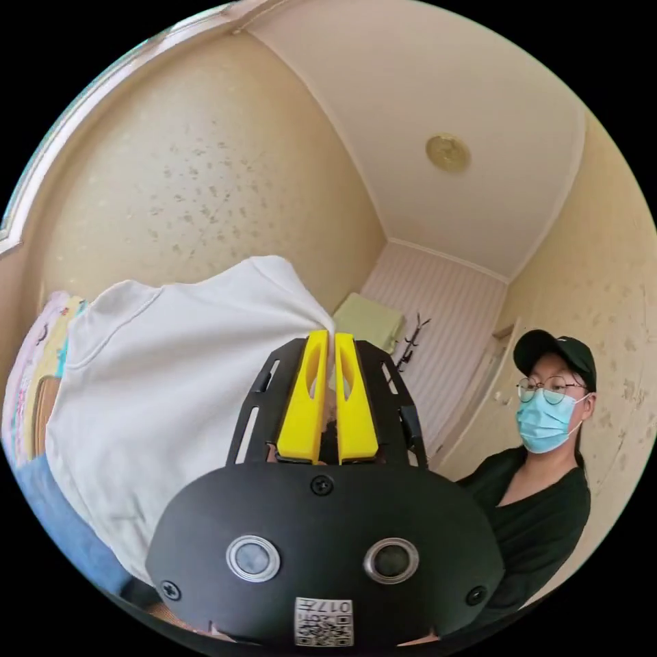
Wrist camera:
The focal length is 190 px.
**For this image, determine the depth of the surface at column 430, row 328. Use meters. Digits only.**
2.542

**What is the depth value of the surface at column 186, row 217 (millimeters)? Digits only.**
956

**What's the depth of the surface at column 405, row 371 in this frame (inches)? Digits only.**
98.8

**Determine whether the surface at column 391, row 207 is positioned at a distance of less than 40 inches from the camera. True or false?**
false

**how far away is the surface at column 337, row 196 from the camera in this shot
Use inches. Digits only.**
72.4

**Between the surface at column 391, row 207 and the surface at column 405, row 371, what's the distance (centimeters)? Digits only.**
225.3

